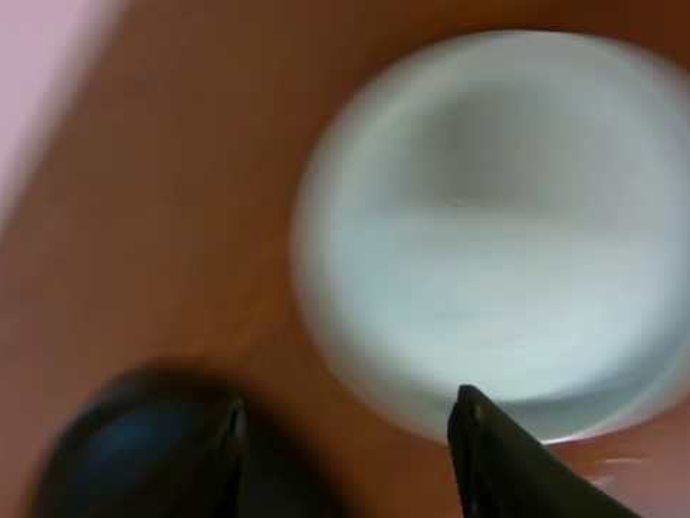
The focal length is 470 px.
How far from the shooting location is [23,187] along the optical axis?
462mm

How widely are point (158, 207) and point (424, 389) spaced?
0.810 ft

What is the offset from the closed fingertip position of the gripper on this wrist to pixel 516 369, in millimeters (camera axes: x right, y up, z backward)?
(84, -18, -129)

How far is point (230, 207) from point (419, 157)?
140 millimetres

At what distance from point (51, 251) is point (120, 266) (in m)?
0.105

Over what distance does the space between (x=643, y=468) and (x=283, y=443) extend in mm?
189

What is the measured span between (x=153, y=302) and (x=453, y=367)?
0.775ft

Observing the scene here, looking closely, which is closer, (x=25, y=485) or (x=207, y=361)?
(x=207, y=361)

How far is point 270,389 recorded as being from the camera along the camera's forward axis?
296 millimetres

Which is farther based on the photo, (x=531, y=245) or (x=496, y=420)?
(x=531, y=245)

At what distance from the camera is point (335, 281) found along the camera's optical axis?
27.9cm

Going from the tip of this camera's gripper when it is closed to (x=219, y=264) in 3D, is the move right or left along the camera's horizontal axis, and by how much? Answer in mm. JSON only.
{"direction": "left", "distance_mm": 87}

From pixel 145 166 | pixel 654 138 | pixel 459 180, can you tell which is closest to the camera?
pixel 654 138

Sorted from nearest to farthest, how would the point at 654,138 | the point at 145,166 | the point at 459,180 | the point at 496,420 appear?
1. the point at 496,420
2. the point at 654,138
3. the point at 459,180
4. the point at 145,166

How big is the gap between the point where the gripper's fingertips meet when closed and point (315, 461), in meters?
0.201

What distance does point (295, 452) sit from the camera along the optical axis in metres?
0.283

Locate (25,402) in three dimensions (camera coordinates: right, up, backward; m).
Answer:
(-0.301, -0.135, -0.431)

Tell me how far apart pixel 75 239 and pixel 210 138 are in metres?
0.175

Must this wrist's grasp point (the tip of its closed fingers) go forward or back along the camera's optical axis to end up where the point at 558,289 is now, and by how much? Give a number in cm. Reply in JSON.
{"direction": "forward", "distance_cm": 12.3}

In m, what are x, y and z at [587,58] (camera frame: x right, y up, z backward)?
(0.115, 0.096, -0.222)

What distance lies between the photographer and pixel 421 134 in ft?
0.853

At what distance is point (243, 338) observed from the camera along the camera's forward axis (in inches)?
12.20

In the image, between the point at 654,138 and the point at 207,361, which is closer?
the point at 654,138

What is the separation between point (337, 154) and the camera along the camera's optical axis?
0.287 meters

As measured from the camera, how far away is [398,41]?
0.272 metres

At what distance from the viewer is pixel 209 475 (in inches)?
2.75

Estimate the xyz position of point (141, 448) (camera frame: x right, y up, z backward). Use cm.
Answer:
(-14.9, -13.8, -33.8)
